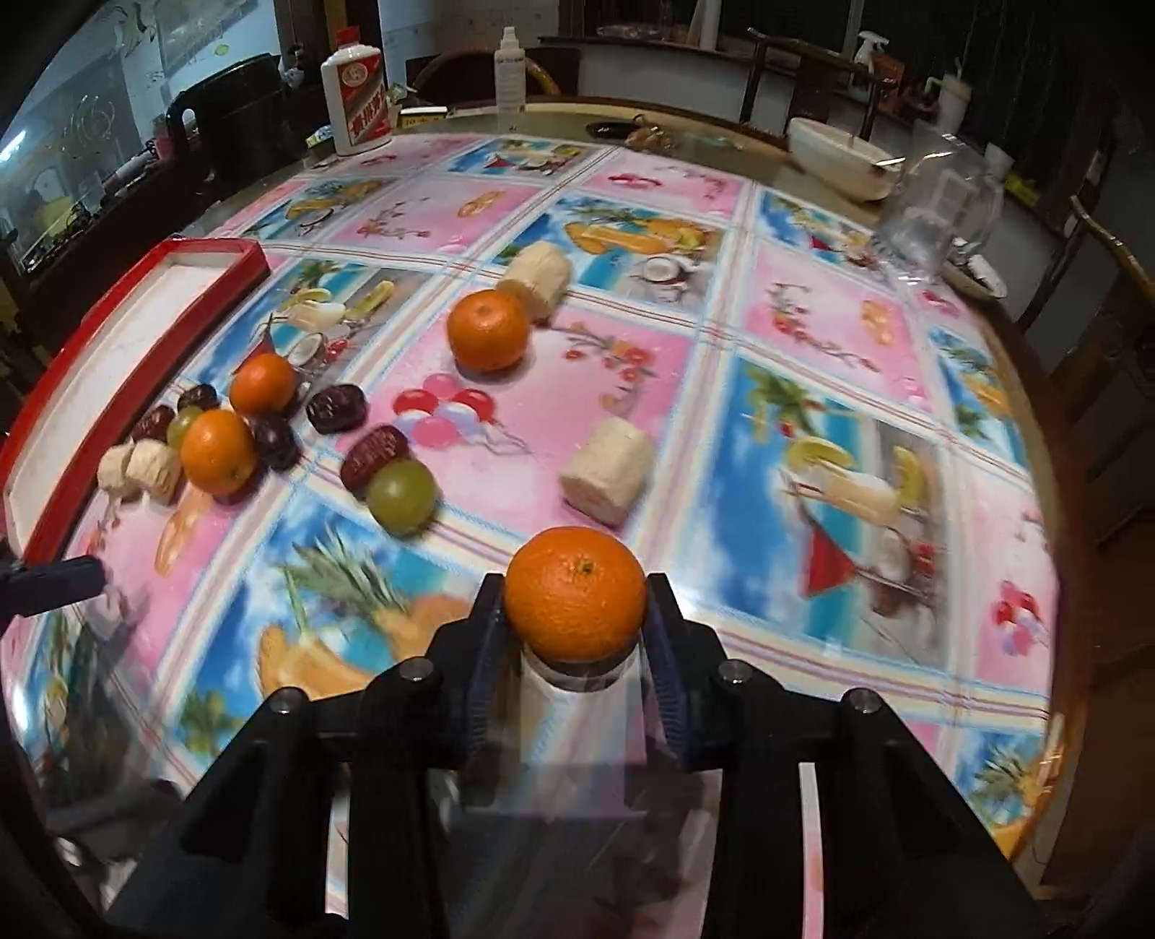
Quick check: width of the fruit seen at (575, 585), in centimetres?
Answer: 3.5
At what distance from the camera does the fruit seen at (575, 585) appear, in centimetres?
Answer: 10.0
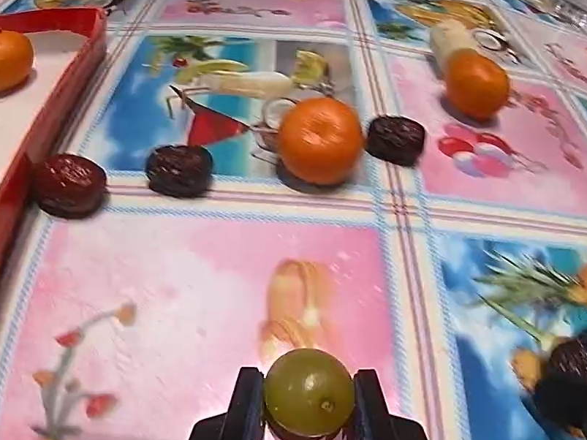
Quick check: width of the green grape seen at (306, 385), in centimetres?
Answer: 2.3
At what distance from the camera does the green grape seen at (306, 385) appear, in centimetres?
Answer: 10.8
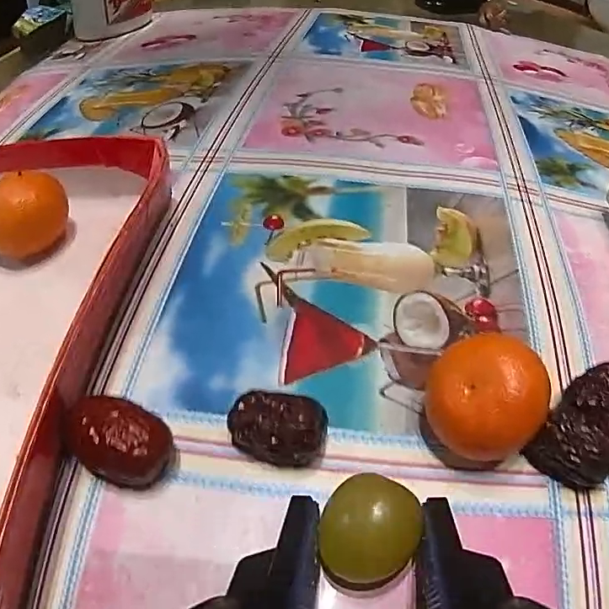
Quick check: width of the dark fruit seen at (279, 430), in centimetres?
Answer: 2.6
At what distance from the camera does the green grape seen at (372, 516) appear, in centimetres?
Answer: 10.9
